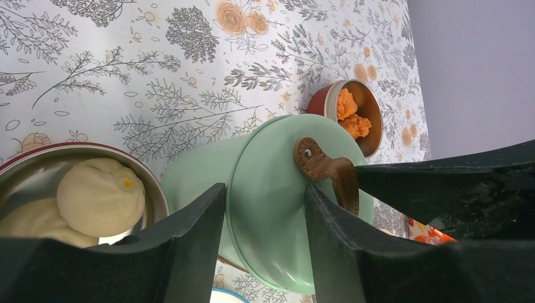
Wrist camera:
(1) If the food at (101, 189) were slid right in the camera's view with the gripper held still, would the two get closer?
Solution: Yes.
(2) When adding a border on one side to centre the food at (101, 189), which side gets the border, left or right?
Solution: Left.
